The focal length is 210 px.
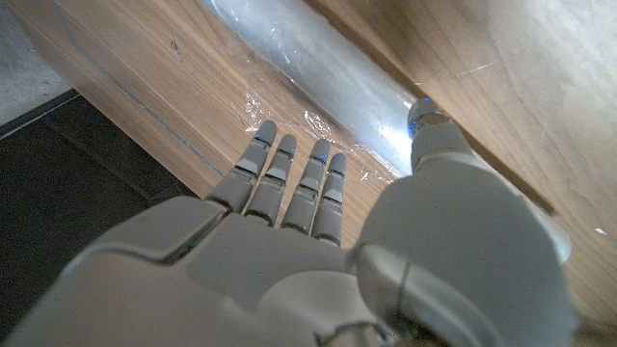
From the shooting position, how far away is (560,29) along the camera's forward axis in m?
0.110

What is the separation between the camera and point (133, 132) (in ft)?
1.921

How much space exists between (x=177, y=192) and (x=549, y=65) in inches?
30.18

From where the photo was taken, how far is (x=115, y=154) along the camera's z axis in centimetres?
62.6

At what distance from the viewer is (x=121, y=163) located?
2.053ft

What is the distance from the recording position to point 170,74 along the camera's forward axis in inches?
12.56

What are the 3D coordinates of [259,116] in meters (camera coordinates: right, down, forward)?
(-0.067, -0.077, 0.274)

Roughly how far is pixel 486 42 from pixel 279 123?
0.200m

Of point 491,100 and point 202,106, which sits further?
point 202,106

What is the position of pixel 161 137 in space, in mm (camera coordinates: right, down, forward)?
(-351, -94, 499)

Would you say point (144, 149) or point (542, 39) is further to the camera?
point (144, 149)

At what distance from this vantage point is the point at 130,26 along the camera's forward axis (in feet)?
0.967

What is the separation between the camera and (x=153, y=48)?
0.979 feet

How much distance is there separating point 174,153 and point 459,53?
0.584 m

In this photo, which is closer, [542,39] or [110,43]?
[542,39]

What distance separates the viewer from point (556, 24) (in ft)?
0.359

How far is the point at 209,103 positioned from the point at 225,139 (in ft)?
0.192
